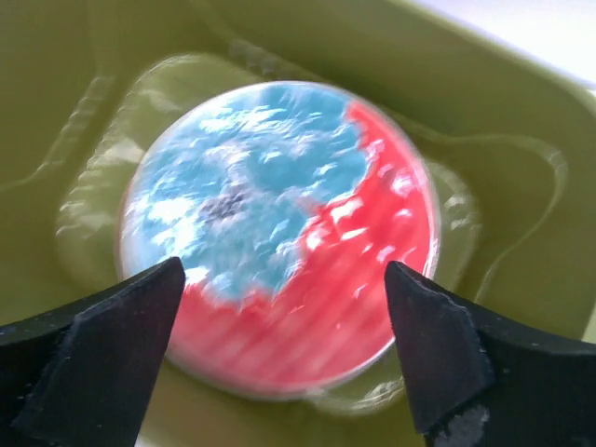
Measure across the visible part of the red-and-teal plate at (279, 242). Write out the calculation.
Real span ≈ 22.4 cm
Edges: (199, 374), (354, 97)
Span in pixels = √((354 - 199)² + (374 - 97)²) = 317 px
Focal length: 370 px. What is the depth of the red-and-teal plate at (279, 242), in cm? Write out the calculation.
Distance = focal length × real span / span in pixels = 370 × 22.4 / 317 = 26.1 cm
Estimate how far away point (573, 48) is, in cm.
34.6
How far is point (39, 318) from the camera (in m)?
0.086
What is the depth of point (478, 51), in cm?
21.2
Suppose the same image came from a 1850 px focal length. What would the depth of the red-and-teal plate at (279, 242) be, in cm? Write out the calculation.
Distance = focal length × real span / span in pixels = 1850 × 22.4 / 317 = 130.7 cm
